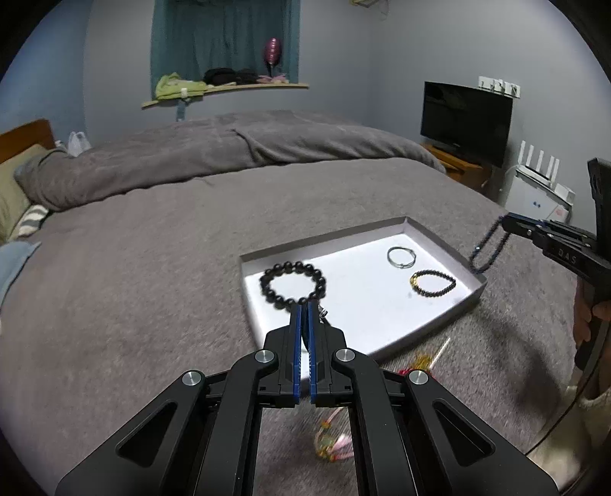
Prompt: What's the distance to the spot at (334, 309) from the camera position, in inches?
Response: From the look of it, the spot at (334, 309) is 10.8 in from the camera.

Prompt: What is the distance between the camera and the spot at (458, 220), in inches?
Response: From where the picture was taken, the spot at (458, 220) is about 17.6 in away.

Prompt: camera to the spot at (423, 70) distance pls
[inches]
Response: Measured from the camera, the spot at (423, 70) is 53.9 in away.

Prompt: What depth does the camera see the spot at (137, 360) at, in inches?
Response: From the lens, the spot at (137, 360) is about 8.0 in away.

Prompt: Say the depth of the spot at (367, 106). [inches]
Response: Measured from the camera, the spot at (367, 106) is 89.1 in away.

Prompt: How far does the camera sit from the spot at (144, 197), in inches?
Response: From where the picture was taken, the spot at (144, 197) is about 22.4 in away.

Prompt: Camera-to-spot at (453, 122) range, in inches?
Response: From the lens, the spot at (453, 122) is about 45.3 in away.

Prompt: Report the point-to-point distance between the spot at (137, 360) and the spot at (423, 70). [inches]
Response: The actual distance between the spot at (137, 360) and the spot at (423, 70) is close to 93.8 in.

